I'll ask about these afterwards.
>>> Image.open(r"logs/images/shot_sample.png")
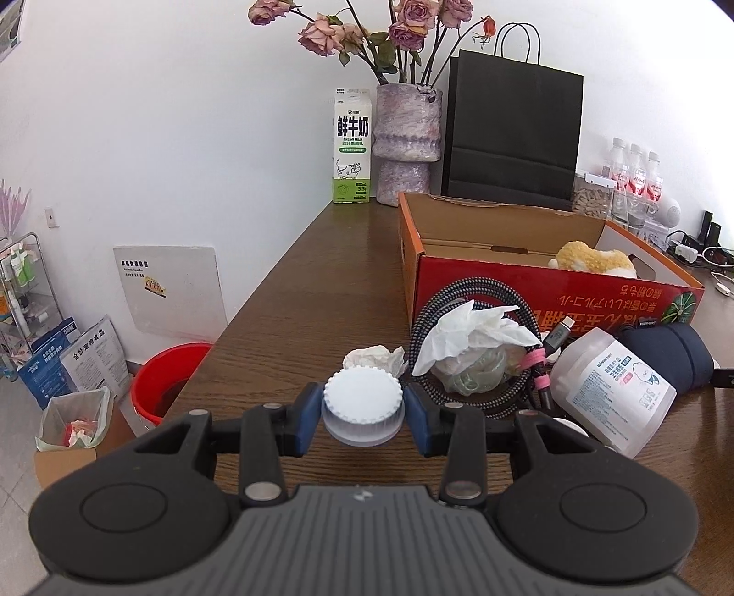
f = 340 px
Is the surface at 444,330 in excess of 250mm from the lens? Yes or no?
no
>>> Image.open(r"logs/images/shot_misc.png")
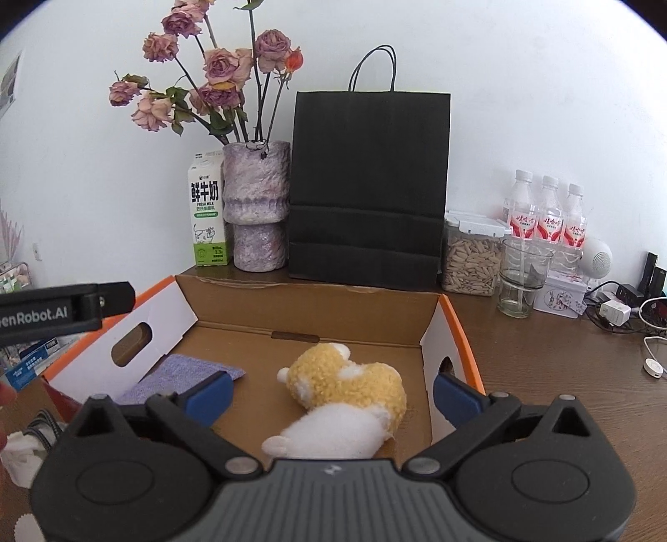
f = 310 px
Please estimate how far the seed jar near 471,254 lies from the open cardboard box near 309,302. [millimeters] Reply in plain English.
Roughly 287mm.
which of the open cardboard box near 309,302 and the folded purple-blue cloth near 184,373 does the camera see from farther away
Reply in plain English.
Probably the open cardboard box.
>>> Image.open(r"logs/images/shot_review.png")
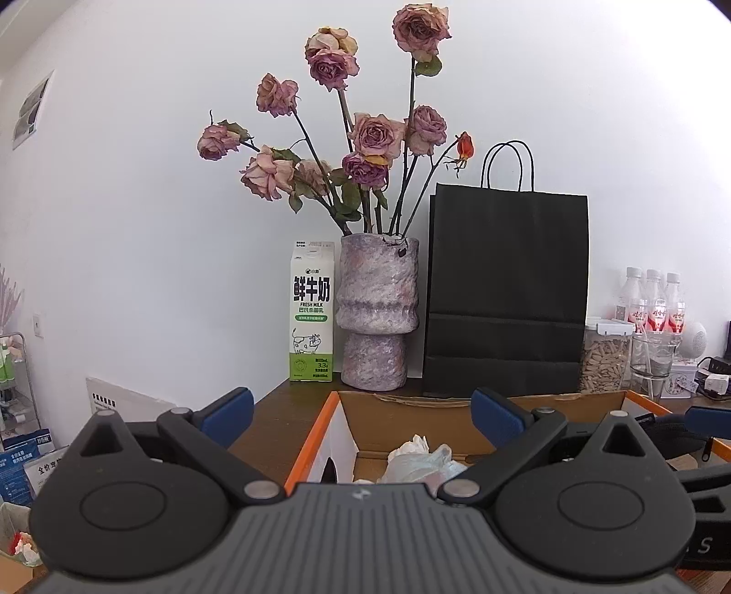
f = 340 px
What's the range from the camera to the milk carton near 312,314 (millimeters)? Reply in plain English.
I'd estimate 548mm.
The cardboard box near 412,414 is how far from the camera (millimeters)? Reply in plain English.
It's about 313mm away.
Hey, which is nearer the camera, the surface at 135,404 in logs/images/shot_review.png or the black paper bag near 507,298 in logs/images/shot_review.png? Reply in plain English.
Going with the black paper bag near 507,298 in logs/images/shot_review.png.
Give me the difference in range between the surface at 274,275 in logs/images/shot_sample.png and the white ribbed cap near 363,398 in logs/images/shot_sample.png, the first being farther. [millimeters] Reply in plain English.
Close to 236mm.
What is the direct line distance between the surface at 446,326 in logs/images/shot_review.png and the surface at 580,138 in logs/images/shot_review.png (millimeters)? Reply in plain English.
Best guess: 483mm.
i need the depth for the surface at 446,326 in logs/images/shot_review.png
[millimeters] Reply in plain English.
Roughly 495mm from the viewpoint.
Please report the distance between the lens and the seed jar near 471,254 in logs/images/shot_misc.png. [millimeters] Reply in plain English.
That's 465mm.
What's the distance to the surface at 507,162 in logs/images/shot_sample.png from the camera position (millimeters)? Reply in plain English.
Its depth is about 563mm.
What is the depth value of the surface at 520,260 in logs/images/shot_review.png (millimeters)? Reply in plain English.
That's 474mm.
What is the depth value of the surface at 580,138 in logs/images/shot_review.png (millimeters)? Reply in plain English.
The camera is 521mm from the surface at 580,138 in logs/images/shot_review.png.
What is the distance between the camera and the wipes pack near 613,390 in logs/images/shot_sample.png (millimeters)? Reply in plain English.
I'd say 160mm.
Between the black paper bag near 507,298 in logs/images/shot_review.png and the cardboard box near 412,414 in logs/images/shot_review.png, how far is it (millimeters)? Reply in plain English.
~264mm
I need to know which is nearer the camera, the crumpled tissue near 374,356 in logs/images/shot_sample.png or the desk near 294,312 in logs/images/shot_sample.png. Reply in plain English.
The crumpled tissue is the nearer one.
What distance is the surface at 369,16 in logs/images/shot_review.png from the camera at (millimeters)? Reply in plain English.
Close to 564mm.
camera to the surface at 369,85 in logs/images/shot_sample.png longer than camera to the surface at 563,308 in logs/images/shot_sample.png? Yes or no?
yes
